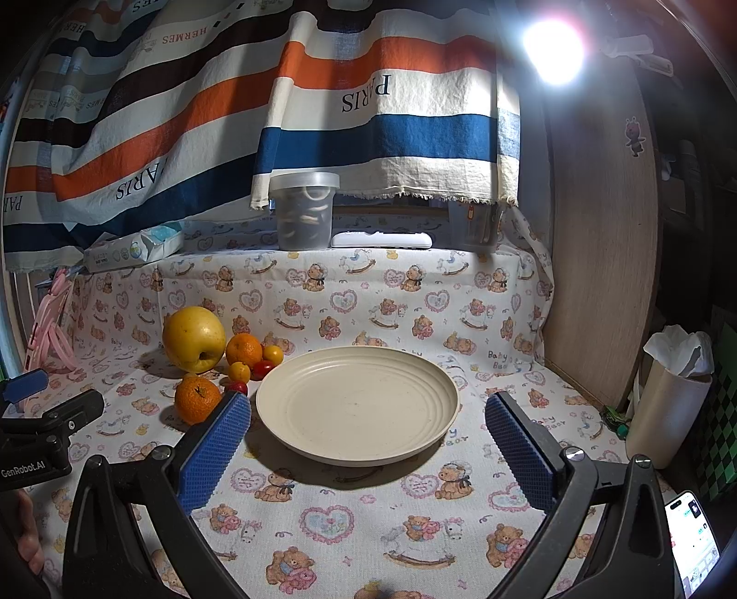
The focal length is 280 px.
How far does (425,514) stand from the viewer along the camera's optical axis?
15.2 centimetres

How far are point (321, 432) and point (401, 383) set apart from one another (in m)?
0.114

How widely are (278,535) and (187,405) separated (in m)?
0.144

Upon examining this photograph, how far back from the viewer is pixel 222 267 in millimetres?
357

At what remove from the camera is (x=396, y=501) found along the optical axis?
16.6 cm

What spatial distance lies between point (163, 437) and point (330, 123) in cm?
48.4

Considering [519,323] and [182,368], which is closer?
[182,368]

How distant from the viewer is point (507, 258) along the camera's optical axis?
1.257ft

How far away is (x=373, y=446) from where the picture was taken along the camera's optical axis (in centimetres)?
21.8

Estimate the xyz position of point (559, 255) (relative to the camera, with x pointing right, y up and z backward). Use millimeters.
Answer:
(288, 83, -350)

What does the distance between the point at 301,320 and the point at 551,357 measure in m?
0.382

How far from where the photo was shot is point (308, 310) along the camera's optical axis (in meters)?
0.380

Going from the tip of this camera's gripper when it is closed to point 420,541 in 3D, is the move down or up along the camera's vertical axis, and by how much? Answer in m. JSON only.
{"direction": "down", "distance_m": 0.107}

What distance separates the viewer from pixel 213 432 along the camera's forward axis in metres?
0.075

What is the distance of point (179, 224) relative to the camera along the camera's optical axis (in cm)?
42.0

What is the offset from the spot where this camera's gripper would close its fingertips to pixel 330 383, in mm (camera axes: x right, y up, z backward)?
(-44, -44, -177)

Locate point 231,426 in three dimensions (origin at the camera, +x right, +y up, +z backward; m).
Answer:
(-0.049, -0.041, -0.086)

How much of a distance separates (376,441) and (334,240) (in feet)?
0.889

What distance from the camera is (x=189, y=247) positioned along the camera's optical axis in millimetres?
443

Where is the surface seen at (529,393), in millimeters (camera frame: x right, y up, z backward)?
(196, -101, -293)

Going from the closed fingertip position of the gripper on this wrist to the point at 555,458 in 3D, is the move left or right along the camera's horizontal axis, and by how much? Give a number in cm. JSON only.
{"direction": "right", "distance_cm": 5.2}

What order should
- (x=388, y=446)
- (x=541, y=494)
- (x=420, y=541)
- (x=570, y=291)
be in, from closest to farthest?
1. (x=541, y=494)
2. (x=420, y=541)
3. (x=388, y=446)
4. (x=570, y=291)

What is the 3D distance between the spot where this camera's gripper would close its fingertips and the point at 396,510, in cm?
10.6

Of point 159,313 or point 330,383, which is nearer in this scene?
point 330,383

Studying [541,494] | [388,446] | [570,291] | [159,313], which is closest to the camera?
[541,494]

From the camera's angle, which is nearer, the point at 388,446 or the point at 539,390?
the point at 388,446

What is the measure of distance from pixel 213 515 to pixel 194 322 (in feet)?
0.752
